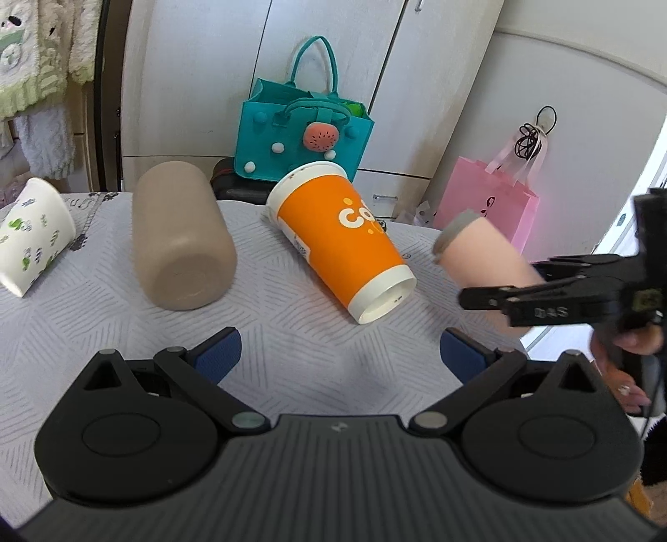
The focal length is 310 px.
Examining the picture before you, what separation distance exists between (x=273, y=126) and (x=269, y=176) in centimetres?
13.0

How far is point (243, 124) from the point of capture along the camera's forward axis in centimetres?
57.2

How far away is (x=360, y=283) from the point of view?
0.737 ft

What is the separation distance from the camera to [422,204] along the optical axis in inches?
42.91

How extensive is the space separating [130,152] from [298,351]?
77.8 centimetres

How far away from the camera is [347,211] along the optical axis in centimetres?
24.8

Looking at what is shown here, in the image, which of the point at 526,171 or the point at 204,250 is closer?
the point at 204,250

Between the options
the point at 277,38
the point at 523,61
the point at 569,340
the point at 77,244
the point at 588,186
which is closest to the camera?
the point at 77,244

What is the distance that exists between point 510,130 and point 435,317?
2.529 feet

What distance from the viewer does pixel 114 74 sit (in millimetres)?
549

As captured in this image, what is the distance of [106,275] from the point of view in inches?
7.86

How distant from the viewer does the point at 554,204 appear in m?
0.629

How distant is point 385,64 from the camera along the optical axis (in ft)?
2.425

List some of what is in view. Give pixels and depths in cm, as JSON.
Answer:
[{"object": "tan tumbler", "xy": [181, 234], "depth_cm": 17.4}, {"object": "desk", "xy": [292, 334], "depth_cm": 22.3}, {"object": "orange Coco cup", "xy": [346, 238], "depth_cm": 23.8}, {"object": "pink paper bag", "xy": [488, 200], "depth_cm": 77.3}]

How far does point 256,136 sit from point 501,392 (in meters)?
0.642

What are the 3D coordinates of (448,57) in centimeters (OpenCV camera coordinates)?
(33.7, -61.6, 76.7)

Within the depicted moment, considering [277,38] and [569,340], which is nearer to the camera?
[277,38]

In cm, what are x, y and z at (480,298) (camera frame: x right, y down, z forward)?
(10.4, 2.9, 21.0)
